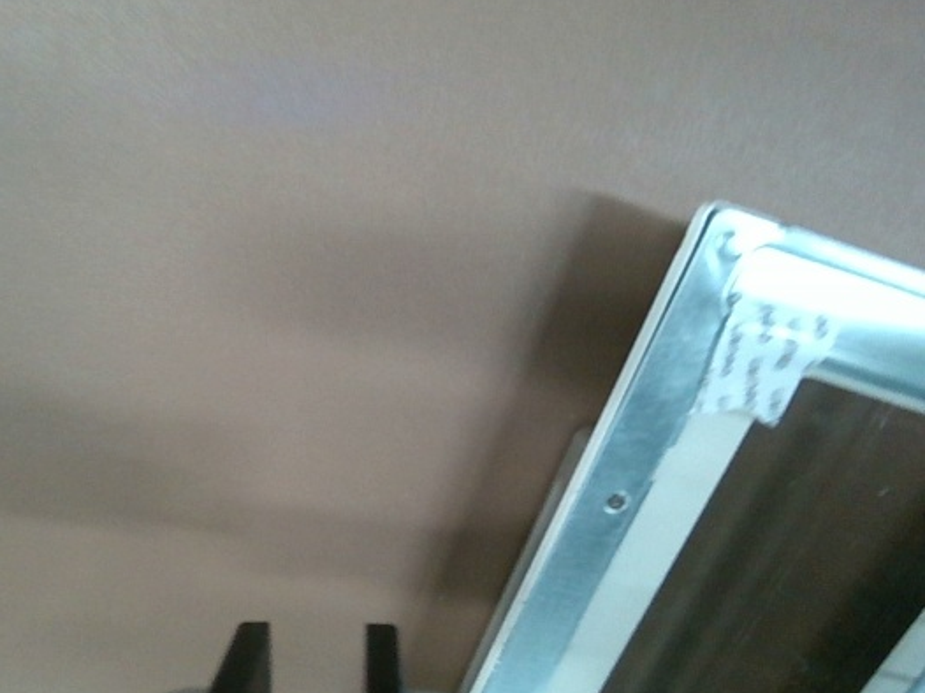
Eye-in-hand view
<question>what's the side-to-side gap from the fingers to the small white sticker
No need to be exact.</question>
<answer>5 inches to the right, roughly.</answer>
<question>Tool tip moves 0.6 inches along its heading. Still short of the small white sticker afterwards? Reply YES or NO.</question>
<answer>YES</answer>
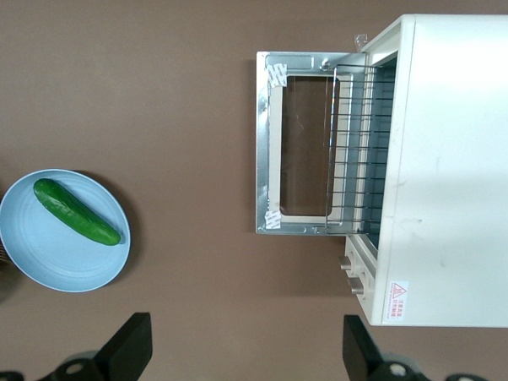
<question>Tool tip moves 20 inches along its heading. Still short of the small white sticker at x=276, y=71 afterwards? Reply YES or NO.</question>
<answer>NO</answer>
